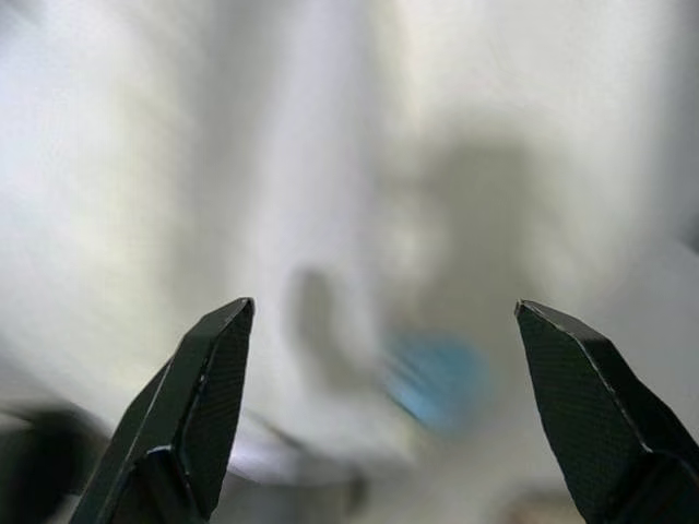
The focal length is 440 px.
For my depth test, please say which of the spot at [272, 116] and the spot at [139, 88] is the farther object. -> The spot at [272, 116]
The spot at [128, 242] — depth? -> 5.3 in
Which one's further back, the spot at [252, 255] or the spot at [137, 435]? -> The spot at [252, 255]
